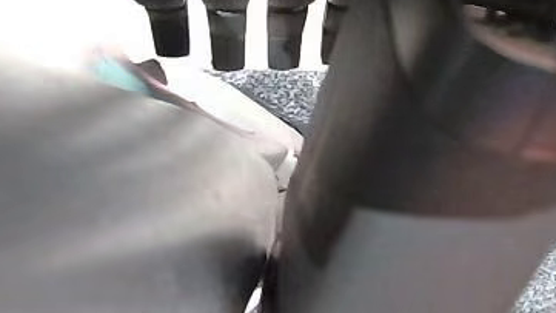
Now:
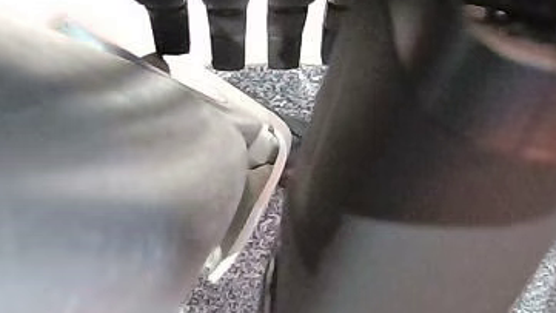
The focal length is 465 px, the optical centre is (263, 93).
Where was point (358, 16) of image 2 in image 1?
on the gripper
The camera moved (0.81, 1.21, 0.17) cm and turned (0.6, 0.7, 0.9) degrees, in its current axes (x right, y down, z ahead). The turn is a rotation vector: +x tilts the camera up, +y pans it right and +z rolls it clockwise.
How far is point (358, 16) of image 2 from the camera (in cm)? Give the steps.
In image 1: it moves with the camera, so can't triangulate
Estimated depth ≈ 7.0 cm
